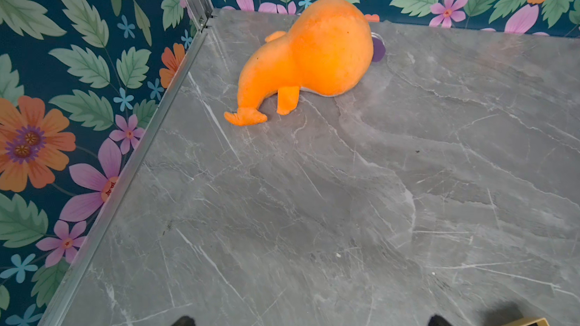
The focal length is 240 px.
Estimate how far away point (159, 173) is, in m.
0.336
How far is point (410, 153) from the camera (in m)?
0.325
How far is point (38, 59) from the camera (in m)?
0.275
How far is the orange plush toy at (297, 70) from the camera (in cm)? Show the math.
Real span ≈ 22.7 cm
Edges: (229, 121), (366, 20)
Apparent span = sqrt((366 - 229)^2 + (121 - 20)^2) = 170 px
Distance = focal length * real span / apparent span = 240 * 22.7 / 170 = 32.0 cm
